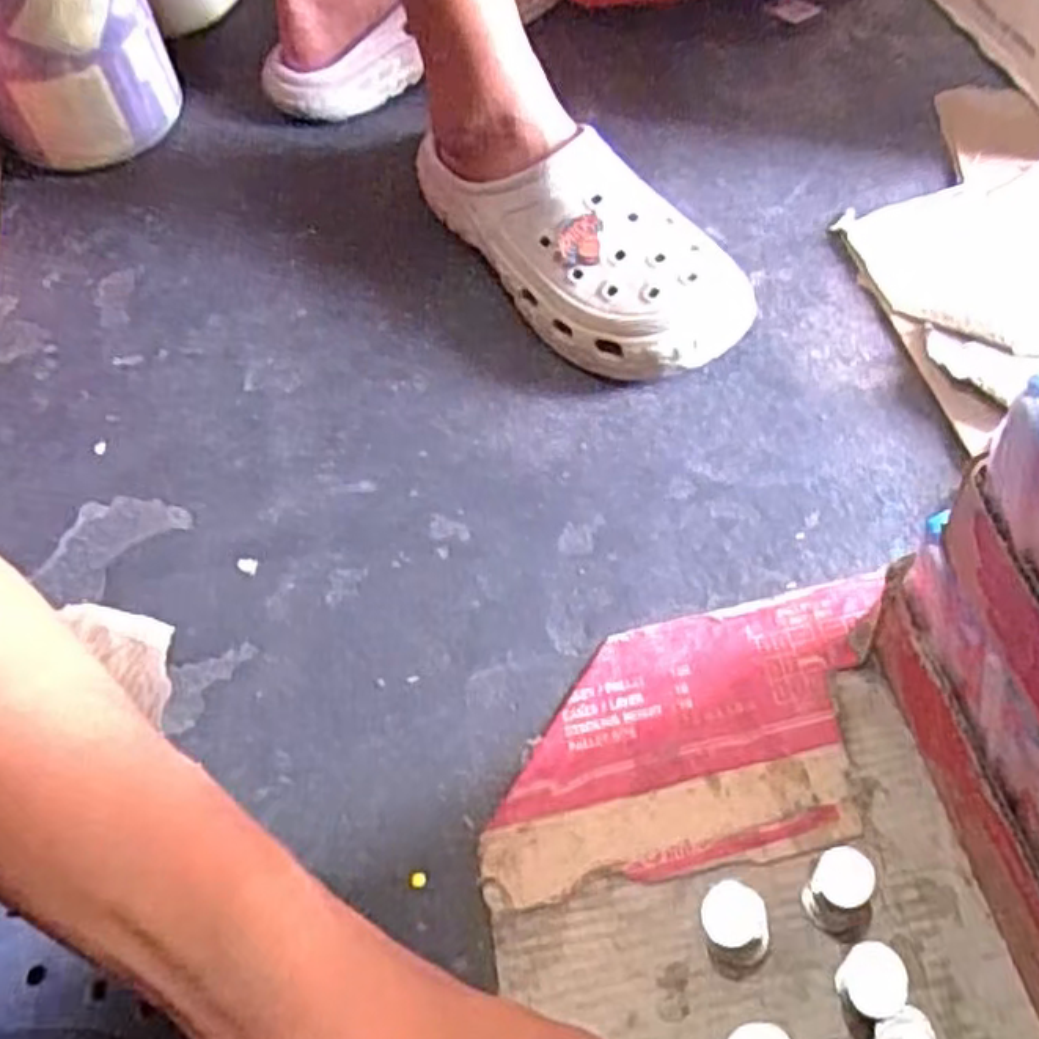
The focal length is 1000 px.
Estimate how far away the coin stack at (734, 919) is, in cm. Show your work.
Edges: (735, 879), (735, 970)
True size ≈ 3.8 cm
Apparent size = 970 - 879 = 91 px
Depth = focal length · true size / apparent size = 1000 · 3.8 / 91 = 41.8 cm
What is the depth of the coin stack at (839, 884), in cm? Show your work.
Edges: (840, 845), (840, 922)
True size ≈ 3.3 cm
Apparent size = 922 - 845 = 77 px
Depth = focal length · true size / apparent size = 1000 · 3.3 / 77 = 42.9 cm
